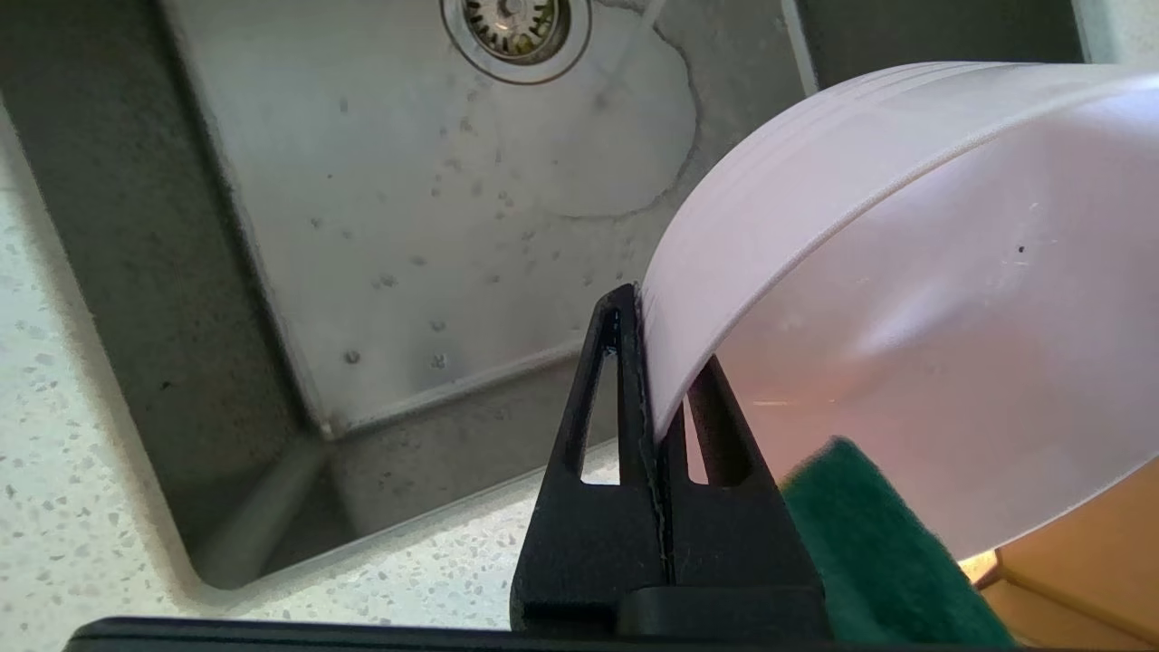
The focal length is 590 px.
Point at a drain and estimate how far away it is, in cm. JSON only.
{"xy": [521, 37], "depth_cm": 46.1}
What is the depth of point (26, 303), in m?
0.197
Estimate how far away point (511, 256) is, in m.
0.451
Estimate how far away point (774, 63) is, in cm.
51.8
